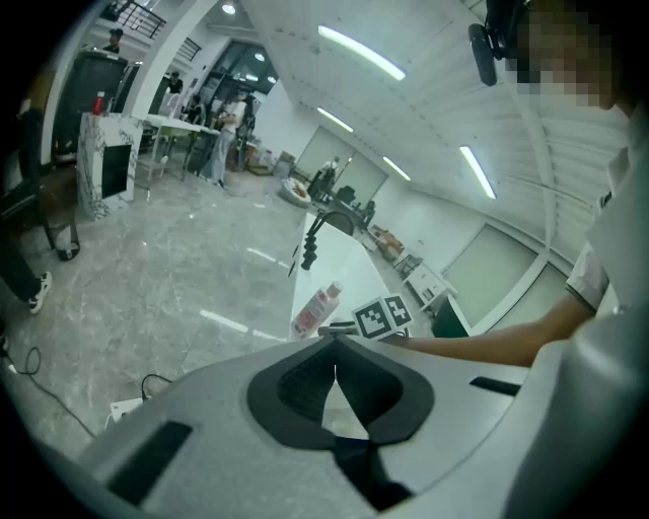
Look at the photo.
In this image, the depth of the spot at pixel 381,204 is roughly 626 centimeters.
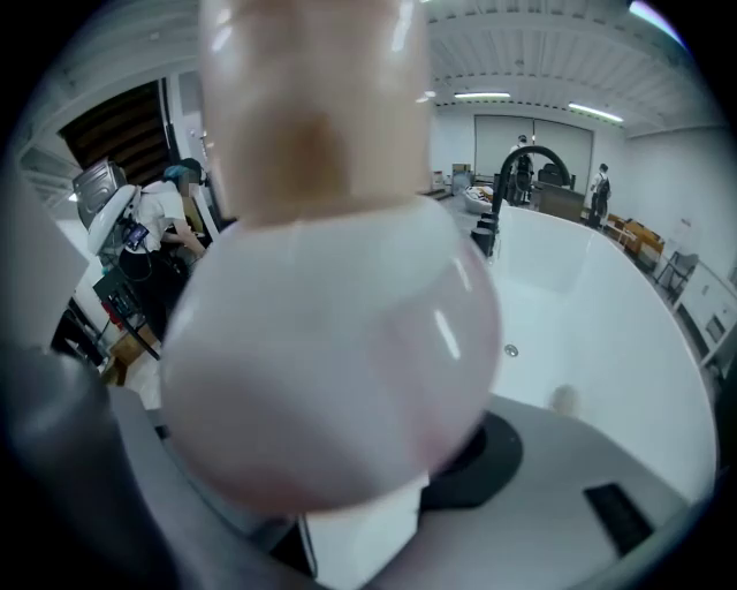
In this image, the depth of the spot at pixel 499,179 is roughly 41 centimeters.
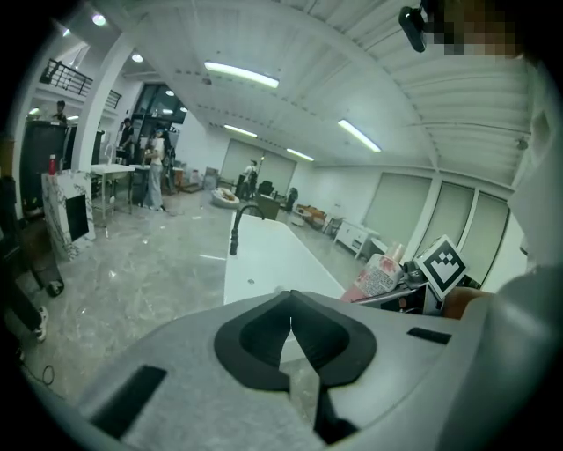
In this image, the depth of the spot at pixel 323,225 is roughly 501 centimeters.
